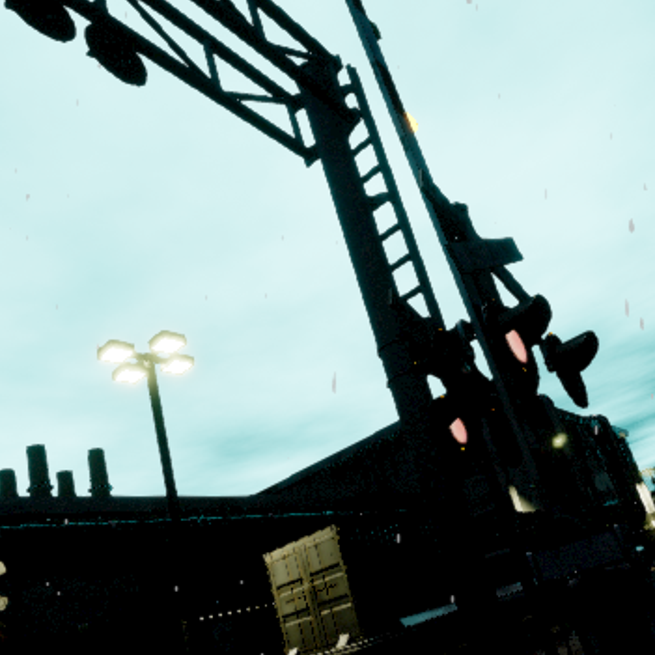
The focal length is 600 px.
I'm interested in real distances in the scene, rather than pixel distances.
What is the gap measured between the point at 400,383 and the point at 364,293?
124 cm

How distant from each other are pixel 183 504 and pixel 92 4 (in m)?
28.1

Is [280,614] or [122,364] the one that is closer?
[280,614]

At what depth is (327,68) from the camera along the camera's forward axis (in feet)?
27.9

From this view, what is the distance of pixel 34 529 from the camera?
24693 millimetres

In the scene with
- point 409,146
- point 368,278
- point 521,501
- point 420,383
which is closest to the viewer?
point 409,146

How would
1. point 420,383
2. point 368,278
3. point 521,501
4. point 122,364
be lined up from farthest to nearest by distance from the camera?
point 521,501 → point 122,364 → point 368,278 → point 420,383

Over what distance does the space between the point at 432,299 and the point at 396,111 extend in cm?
240

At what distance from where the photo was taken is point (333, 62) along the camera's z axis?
8575 millimetres

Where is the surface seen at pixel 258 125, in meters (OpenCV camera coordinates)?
(-0.79, -2.38, 7.94)

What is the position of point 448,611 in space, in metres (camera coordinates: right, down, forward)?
(3.22, 7.50, 14.57)

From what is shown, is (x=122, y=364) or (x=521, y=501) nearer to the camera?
(x=122, y=364)

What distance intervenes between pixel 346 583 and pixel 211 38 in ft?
34.5

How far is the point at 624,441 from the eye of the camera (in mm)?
70615

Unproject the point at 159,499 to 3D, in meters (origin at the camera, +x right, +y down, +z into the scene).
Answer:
(-8.44, 8.87, 30.26)

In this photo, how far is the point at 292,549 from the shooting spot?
1414cm

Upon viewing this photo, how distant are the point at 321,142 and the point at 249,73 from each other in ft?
4.18

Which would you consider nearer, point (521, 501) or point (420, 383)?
point (420, 383)

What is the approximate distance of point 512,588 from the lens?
57.5 ft

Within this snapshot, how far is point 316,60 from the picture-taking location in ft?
27.0

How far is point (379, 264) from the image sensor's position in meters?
7.27

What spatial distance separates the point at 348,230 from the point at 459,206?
2.15 metres

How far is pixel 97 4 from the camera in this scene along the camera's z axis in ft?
21.7
